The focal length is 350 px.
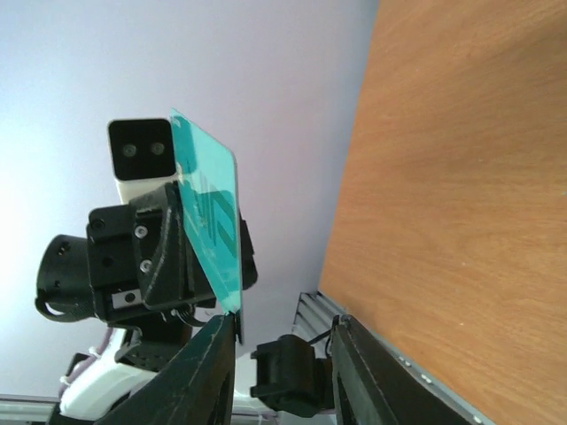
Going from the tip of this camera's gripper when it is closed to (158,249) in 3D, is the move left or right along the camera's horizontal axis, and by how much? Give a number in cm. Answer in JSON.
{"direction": "left", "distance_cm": 6.3}

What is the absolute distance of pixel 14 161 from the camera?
609 millimetres

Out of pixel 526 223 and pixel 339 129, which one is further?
pixel 339 129

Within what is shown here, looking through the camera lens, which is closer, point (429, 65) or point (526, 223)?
point (526, 223)

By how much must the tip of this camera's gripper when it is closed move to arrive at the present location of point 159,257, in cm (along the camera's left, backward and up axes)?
(6.2, -7.9, 1.0)

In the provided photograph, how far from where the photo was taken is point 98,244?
0.21 meters

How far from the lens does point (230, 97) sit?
71.9 centimetres

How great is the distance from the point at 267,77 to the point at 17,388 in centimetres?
77.2

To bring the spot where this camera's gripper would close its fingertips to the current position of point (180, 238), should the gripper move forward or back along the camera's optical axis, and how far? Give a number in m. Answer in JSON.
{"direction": "forward", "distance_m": 0.071}

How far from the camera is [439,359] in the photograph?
1.203 ft

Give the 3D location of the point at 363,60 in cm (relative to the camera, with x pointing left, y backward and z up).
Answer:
(-18.7, -78.6, 33.9)

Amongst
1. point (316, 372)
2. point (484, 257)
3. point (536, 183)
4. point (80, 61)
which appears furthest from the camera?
point (80, 61)

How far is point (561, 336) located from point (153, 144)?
1.077 feet

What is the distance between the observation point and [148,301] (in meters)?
0.19

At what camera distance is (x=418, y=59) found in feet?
1.73

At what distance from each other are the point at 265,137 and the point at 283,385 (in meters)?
0.49

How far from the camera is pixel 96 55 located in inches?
25.08

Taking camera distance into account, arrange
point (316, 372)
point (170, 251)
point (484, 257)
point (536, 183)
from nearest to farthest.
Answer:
point (170, 251) → point (536, 183) → point (484, 257) → point (316, 372)

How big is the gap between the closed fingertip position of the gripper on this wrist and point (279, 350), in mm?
383

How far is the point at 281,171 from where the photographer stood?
2.474 feet

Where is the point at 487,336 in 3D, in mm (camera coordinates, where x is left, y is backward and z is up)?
(-190, -317, -116)

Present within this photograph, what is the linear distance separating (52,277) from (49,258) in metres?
0.02

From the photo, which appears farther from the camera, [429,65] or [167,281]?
[429,65]

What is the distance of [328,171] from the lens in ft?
2.55

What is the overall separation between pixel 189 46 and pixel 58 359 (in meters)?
0.66

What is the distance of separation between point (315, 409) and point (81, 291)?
0.32m

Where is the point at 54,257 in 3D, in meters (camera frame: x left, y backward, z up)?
(0.173, -0.263, -0.036)
